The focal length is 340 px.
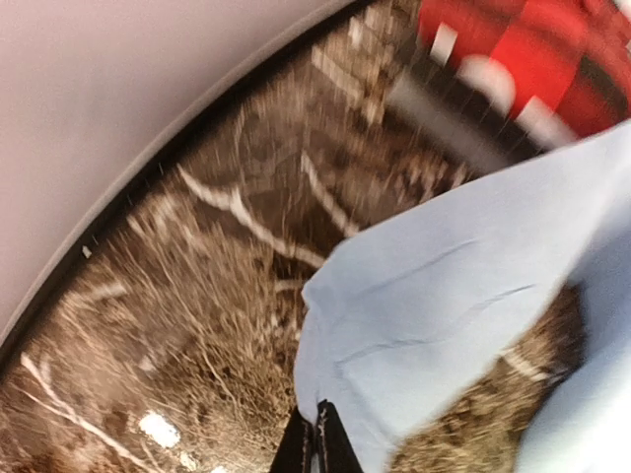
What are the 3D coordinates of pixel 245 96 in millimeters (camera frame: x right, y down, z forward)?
(-39, -89, 198)

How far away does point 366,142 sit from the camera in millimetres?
196

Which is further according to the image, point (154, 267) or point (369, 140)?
point (369, 140)

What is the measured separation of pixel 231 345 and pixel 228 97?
0.148 meters

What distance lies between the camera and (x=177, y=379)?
16.2cm

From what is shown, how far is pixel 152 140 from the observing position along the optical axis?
0.187m

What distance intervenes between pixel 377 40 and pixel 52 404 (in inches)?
12.97

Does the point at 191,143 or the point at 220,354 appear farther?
the point at 191,143

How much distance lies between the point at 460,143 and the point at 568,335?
0.508 feet

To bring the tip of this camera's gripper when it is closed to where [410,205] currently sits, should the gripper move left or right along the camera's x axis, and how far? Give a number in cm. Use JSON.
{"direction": "right", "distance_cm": 5.8}

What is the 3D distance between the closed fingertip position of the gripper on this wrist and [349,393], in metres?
0.073

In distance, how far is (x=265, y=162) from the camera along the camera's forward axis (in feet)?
0.622

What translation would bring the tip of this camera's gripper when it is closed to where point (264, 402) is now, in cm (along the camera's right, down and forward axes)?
(-2.5, 3.3, 7.0)

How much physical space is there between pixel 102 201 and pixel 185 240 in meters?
0.062

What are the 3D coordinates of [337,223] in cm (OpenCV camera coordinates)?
(1.7, -0.8, 18.5)

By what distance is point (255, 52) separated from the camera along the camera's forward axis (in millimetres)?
202

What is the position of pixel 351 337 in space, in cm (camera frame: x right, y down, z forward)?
(2.3, 5.1, 16.9)

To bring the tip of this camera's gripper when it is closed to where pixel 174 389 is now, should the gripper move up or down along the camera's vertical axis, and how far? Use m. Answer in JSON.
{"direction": "down", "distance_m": 0.028}

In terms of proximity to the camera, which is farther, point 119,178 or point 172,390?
point 119,178

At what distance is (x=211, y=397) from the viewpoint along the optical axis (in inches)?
6.34

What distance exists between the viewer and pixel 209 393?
0.529 feet

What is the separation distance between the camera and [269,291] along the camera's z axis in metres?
0.175

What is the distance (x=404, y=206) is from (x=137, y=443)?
208 mm

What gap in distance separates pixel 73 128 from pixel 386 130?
0.181 meters

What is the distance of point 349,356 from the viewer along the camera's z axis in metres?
0.166
